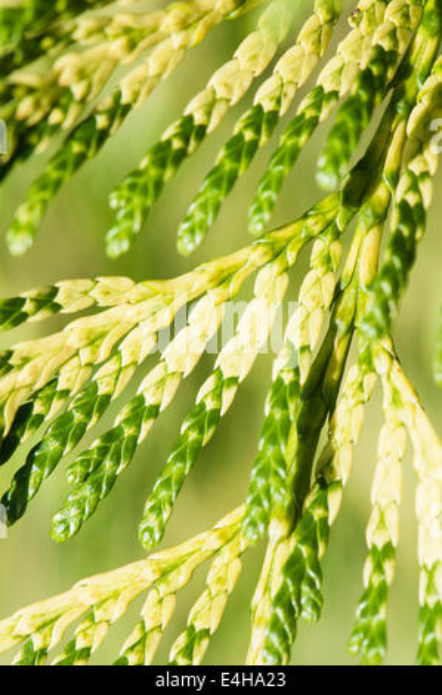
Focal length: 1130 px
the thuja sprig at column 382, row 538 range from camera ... 10 cm
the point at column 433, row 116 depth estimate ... 10 cm
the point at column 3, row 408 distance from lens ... 11 cm
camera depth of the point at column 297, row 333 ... 10 cm
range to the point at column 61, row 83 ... 10 cm
